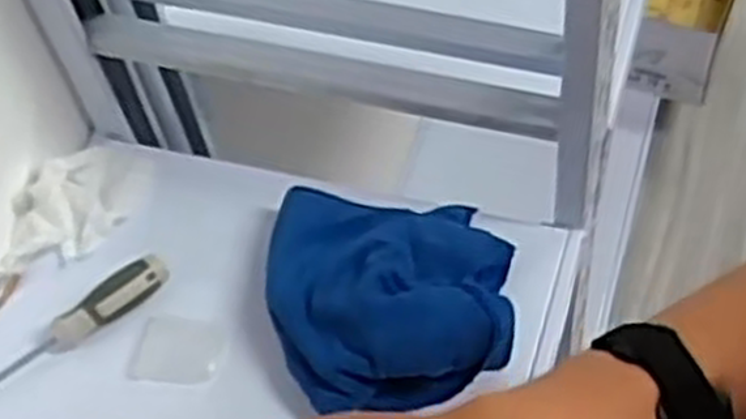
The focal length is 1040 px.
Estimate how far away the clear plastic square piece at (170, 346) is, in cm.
74.3
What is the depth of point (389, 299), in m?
0.69
